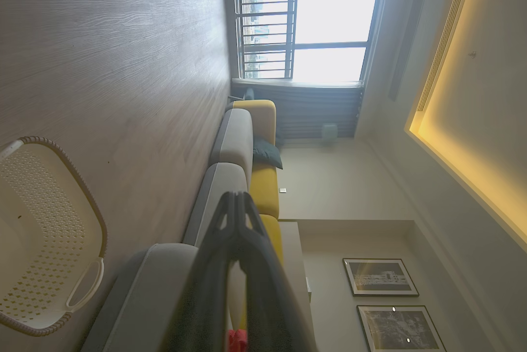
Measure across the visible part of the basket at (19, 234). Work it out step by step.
Actual span ≈ 28.4 cm
Endpoints: (19, 138), (19, 331)
Span in the image = 331 − 138 = 193 px
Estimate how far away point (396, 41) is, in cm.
314.0
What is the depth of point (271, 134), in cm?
302.5
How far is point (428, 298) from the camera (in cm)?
199.2
